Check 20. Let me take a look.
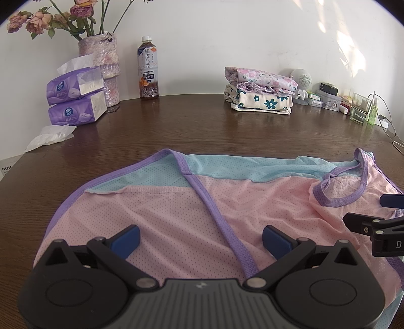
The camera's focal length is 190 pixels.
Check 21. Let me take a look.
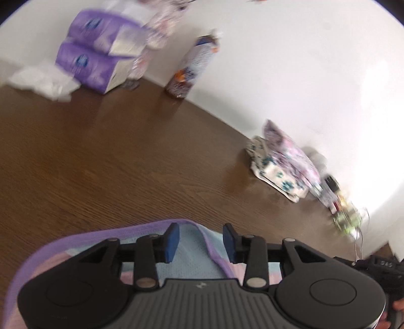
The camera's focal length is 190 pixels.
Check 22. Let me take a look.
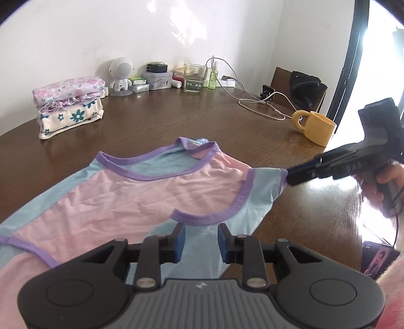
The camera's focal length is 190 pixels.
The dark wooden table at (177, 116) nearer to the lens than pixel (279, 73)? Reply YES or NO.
YES

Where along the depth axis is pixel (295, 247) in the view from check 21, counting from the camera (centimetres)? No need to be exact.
9 cm

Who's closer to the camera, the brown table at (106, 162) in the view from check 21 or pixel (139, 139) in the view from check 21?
the brown table at (106, 162) in the view from check 21

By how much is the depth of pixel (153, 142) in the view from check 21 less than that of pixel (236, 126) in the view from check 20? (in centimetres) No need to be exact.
7 cm

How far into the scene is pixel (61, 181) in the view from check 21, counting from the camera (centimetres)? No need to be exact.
15 cm

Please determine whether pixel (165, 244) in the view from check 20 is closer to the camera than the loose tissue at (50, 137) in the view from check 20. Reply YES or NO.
YES

